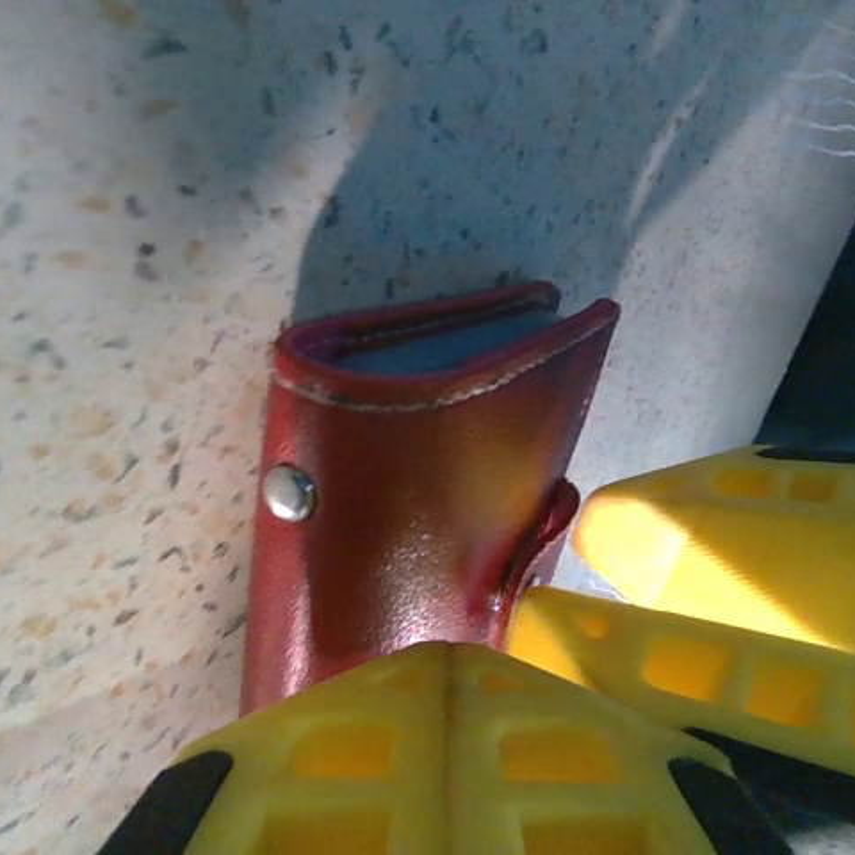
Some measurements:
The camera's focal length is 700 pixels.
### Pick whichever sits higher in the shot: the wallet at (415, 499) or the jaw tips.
In the shot, the wallet at (415, 499) appears higher than the jaw tips.

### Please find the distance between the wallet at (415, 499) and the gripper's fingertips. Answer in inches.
I estimate 1.1 in.

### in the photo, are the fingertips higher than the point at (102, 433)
No.

